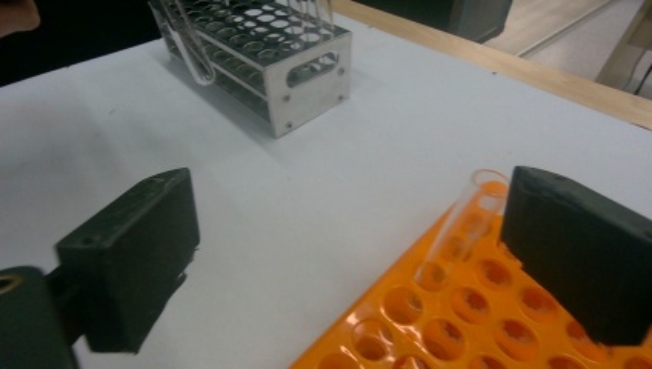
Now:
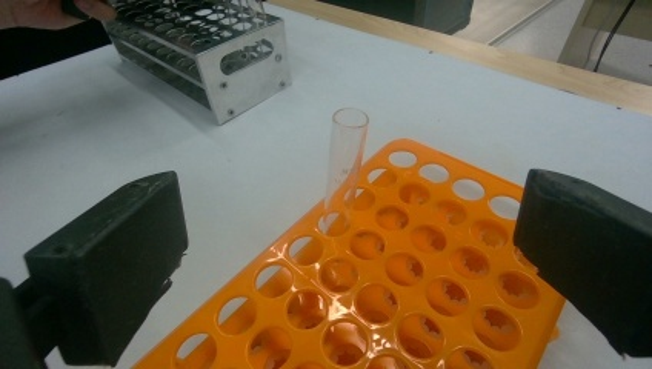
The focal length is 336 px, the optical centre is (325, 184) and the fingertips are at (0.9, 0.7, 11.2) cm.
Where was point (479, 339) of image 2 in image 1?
out of view
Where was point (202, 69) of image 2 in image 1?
[268, 82]
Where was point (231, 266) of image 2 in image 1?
[300, 301]
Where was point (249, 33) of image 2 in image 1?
[317, 46]
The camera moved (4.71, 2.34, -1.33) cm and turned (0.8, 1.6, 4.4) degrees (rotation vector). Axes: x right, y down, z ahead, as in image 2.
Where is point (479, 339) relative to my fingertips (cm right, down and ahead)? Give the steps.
Same point in image 1: out of view, so can't triangulate
Depth ≈ 13.8 cm
Right of the camera = (x - centre x) · depth / focal length = (479 - 325) · 13.8 / 336 = 6.3 cm
Down from the camera = (y - centre y) · depth / focal length = (339 - 184) · 13.8 / 336 = 6.4 cm
From the fingertips = (right, down, depth) - fingertips = (6.3, 6.4, 13.8) - (0.9, 0.7, 11.2) = (5.4, 5.7, 2.6) cm
Between the fingers? no
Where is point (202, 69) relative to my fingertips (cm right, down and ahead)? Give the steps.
Same point in image 1: (268, 82)
Lens distortion: small
Without the rotation = (268, 82) rotated by (-0.8, -1.6, -4.4) degrees = (251, 92)
Parallax in x = 251 - 202 = 49 px
Pixels from centre = 251 - 325 = -74 px
Depth = (focal length · move right - pixels from centre · move ahead) / parallax = (336 · 4.71 - (-74) · (-1.33)) / 49 = (1582.56 - 98.42) / 49 = 1484.14 / 49 = 30.3 cm
Right of the camera ≈ -11.2 cm
Down from the camera ≈ -10.4 cm
From the fingertips = (right, down, depth) - fingertips = (-11.2, -10.4, 30.3) - (0.9, 0.7, 11.2) = (-12.1, -11.1, 19.1) cm
Between the fingers? no
